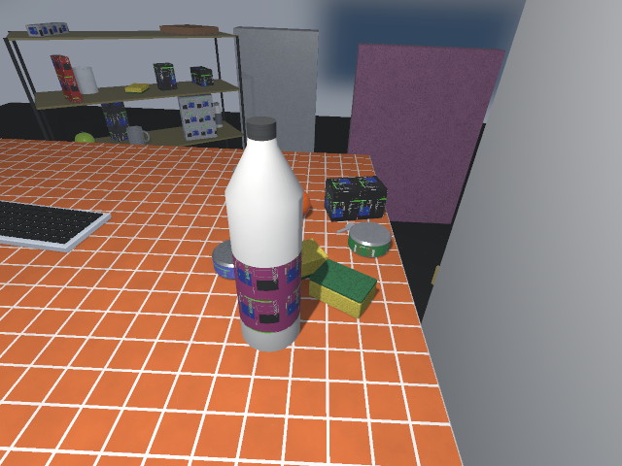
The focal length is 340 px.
Operator: Which one is deeper in the image, the can at pixel (369, 239) or the sponge at pixel (342, 287)?
Robot: That would be the can.
Operator: Let me check the distance from the sponge at pixel (342, 287) to the bottle at pixel (266, 239). Roughly is fine.
Robot: ~207 mm
Operator: please estimate depth for the box at pixel (355, 198)
Roughly is fine.
Robot: Its depth is about 744 mm.
Operator: Which has the larger depth value, the bottle at pixel (266, 239) or the point at (17, 224)?
Robot: The point at (17, 224), by depth.
Operator: Looking at this photo, what's the depth of the point at (584, 68)? Roughly is fine.
Robot: Depth: 676 mm.
Operator: Between the point at (385, 415) and the box at pixel (355, 198), how far is it? Roughly is fine.
Robot: ~447 mm
Operator: Checking: how far is the point at (385, 415) from my camera right now? Roughly is fine.
Robot: Its depth is about 410 mm.
